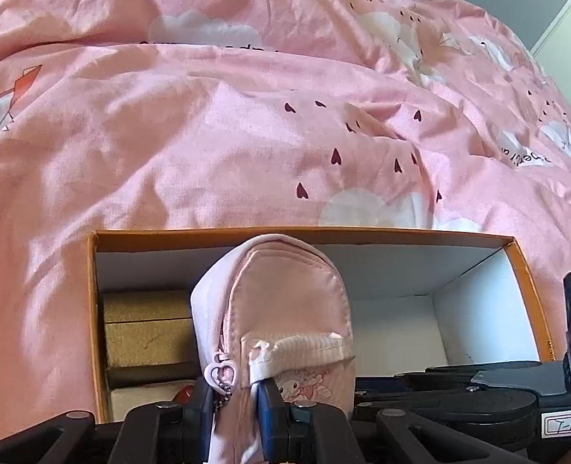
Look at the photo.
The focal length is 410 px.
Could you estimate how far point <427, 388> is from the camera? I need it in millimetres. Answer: 230 millimetres
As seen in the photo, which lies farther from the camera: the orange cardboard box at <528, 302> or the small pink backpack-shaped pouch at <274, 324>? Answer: The orange cardboard box
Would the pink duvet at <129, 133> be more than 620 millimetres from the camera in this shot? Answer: No
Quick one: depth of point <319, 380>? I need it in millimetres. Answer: 159 millimetres
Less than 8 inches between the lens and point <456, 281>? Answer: No
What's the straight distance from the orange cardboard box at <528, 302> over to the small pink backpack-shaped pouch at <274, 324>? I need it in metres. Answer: 0.228 metres
